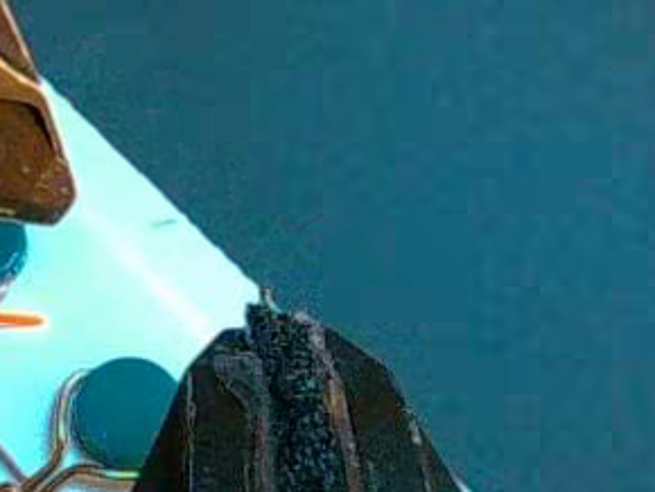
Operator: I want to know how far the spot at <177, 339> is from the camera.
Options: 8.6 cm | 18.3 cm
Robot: 18.3 cm
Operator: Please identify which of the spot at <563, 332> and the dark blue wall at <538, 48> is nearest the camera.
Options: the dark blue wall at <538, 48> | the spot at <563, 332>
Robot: the spot at <563, 332>
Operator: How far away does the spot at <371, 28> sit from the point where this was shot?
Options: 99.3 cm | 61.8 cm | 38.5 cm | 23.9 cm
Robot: 23.9 cm
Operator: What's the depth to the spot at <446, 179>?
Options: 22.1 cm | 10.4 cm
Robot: 22.1 cm
